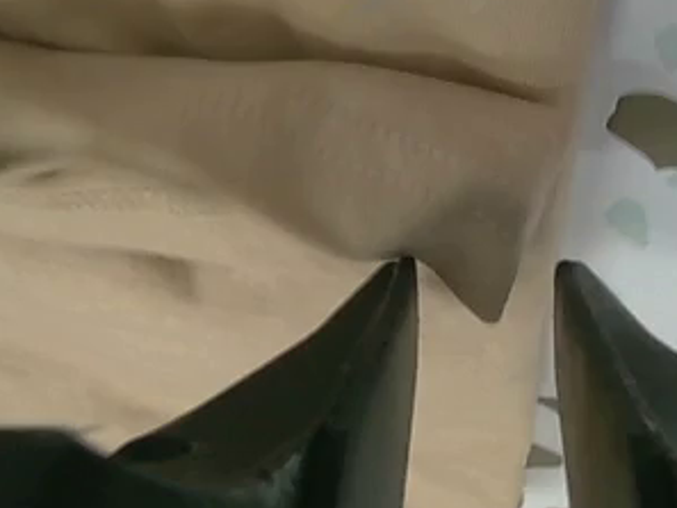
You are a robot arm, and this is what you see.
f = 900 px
<question>Straight-line distance, the spot at pixel (x=441, y=263) to the spot at pixel (x=477, y=226)? Give it in millimeters.</question>
<answer>10 mm.</answer>
<question>Which one is more in the foreground, the spot at pixel (x=281, y=306) or the spot at pixel (x=121, y=105)?
A: the spot at pixel (x=121, y=105) B: the spot at pixel (x=281, y=306)</question>
<answer>A</answer>
<question>How far away from the viewer does the spot at pixel (x=356, y=187) sit?
A: 141 mm B: 298 mm</question>
<answer>A</answer>
<question>If I'm looking through this camera, how far away is the spot at pixel (x=441, y=263)?
A: 208 mm B: 101 mm C: 145 mm</question>
<answer>C</answer>
<question>What depth does the camera see the spot at pixel (x=103, y=1) at?
A: 45 mm B: 151 mm C: 83 mm</question>
<answer>B</answer>
<question>camera to the spot at pixel (x=96, y=3) distance pls
A: 283 mm B: 151 mm</question>
<answer>B</answer>
